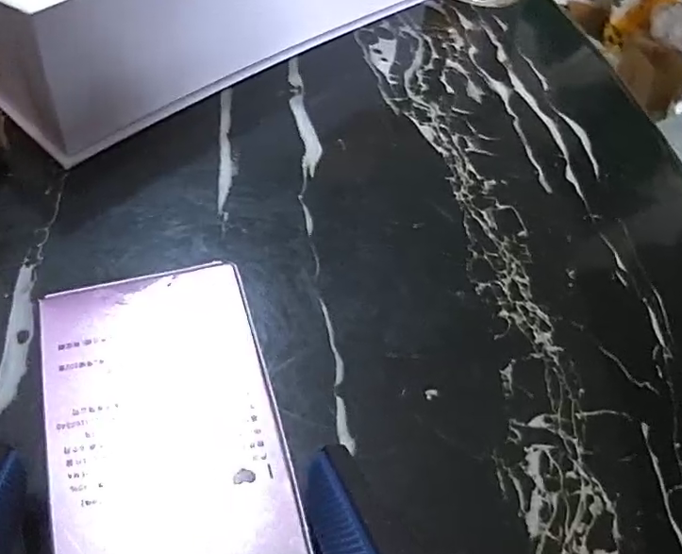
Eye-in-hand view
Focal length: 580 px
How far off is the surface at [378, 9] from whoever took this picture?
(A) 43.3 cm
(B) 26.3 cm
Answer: B
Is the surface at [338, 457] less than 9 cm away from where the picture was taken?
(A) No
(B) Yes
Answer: A
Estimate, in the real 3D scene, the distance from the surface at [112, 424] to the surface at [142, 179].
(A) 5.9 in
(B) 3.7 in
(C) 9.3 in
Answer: B
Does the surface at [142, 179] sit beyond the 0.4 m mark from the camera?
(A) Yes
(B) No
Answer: B
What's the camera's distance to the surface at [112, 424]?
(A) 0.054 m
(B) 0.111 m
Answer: B
